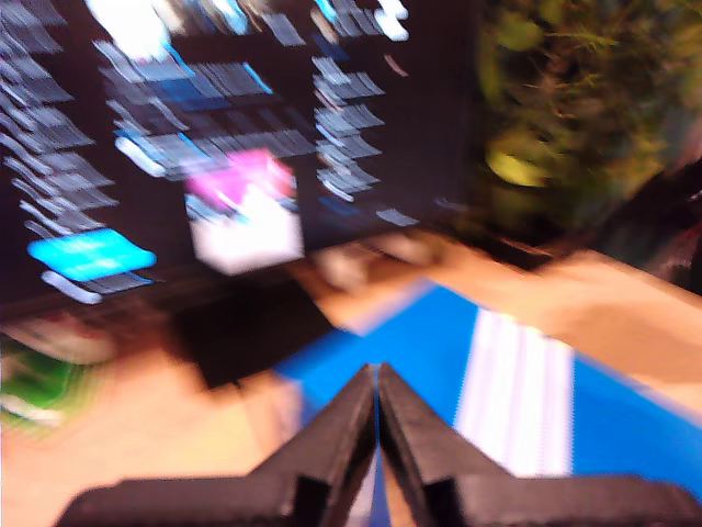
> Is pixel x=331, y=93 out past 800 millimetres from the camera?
No
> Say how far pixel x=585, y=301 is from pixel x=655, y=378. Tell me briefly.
Just about 155 millimetres.
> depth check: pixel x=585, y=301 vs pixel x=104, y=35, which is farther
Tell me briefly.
Pixel x=585, y=301 is further away.
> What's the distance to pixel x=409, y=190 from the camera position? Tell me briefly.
Estimated at 570 millimetres.
